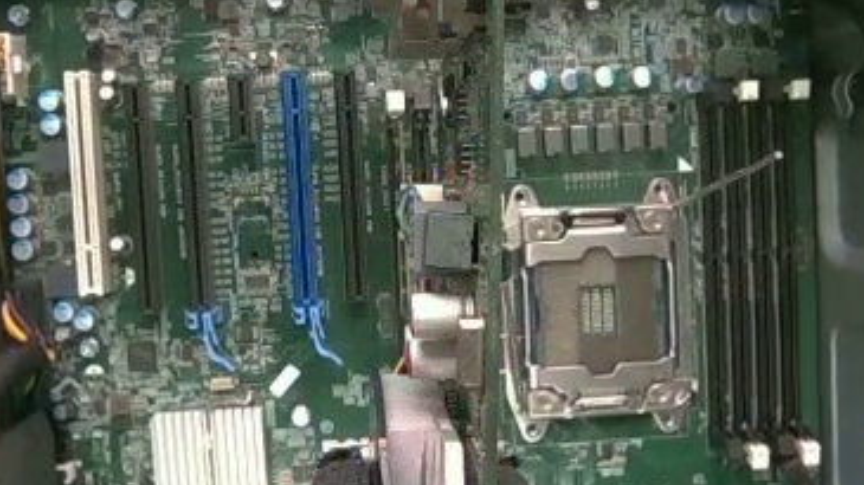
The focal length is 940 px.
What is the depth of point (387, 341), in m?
0.371
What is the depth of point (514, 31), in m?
0.368
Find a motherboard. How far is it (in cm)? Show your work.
Pixel: (228, 147)
Edge pixels: (32, 289), (810, 228)
Span in pixels = √((810 - 32)² + (289 - 228)²) = 780 px
Physical span ≈ 31.1 cm
Depth = focal length × physical span / span in pixels = 940 × 31.1 / 780 = 37.5 cm
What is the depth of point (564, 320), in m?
0.370
